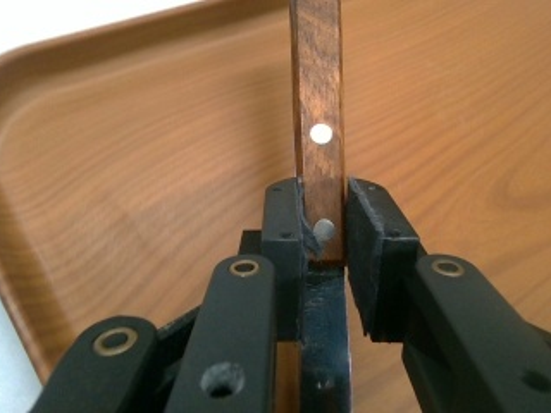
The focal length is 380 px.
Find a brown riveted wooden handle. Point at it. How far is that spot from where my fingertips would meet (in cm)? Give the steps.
Where the fingertips would meet: pixel (317, 213), depth ≈ 11.2 cm
Brown riveted wooden handle: pixel (310, 43), depth ≈ 10.1 cm
Ahead = object depth − fingertip depth = 10.1 − 11.2 = -1.1 cm
Right of the fingertips ≈ -0.3 cm
Down from the fingertips ≈ -4.6 cm
Total distance = √(ahead² + right² + down²) = √((-1.1)² + (-0.3)² + (-4.6)²) = 4.7 cm
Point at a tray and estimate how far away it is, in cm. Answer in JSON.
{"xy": [116, 133], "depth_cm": 12.5}
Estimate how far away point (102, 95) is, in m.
0.127
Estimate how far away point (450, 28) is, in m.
0.189
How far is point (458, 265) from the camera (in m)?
0.072
